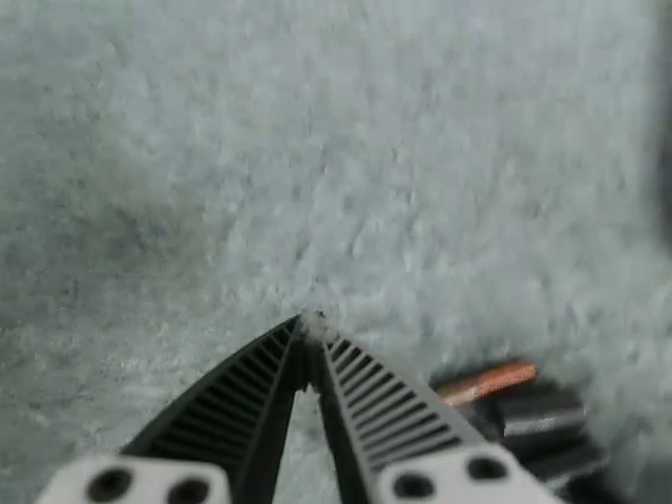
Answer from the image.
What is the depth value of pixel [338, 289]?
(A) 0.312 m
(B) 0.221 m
B
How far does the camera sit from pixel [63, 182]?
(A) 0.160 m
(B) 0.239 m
B
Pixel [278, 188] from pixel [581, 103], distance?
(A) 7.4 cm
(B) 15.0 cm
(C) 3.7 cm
B
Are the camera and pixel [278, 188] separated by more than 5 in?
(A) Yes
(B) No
A
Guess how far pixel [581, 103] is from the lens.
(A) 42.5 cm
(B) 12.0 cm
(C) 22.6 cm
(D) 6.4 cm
C
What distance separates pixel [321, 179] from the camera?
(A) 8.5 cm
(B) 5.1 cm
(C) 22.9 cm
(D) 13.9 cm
C
